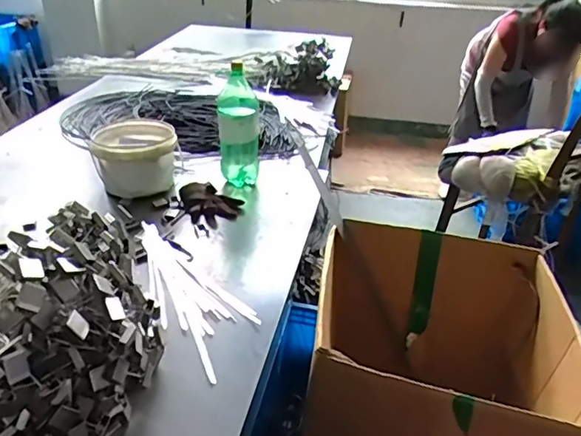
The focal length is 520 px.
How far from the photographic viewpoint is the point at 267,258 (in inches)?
47.83

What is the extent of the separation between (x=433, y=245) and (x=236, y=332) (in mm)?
568

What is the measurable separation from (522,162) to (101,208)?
63.25 inches

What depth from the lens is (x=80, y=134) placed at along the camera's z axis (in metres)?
1.83

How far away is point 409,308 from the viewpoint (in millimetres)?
1364

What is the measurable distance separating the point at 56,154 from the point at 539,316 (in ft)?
4.84

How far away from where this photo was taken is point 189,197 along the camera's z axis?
4.520ft

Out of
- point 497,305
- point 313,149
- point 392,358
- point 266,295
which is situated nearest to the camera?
point 266,295

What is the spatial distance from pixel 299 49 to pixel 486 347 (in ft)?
5.87

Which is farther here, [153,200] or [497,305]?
[153,200]

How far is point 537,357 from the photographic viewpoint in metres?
1.21

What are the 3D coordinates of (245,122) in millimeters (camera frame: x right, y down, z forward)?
(-121, -255, 1391)

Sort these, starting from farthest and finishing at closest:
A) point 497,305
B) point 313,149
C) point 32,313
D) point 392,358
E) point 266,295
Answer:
point 313,149, point 392,358, point 497,305, point 266,295, point 32,313

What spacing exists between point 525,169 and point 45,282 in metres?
1.86

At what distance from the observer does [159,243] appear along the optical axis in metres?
1.18

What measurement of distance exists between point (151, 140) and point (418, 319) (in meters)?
0.90

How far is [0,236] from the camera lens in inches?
49.86

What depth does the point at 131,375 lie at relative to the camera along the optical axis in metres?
0.78

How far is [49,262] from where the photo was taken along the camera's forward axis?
0.69 m

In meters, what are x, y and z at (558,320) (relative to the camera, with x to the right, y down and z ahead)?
(0.589, 0.225, 1.148)

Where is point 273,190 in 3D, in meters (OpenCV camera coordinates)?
(-0.054, -0.086, 1.617)

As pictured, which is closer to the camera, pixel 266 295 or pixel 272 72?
pixel 266 295
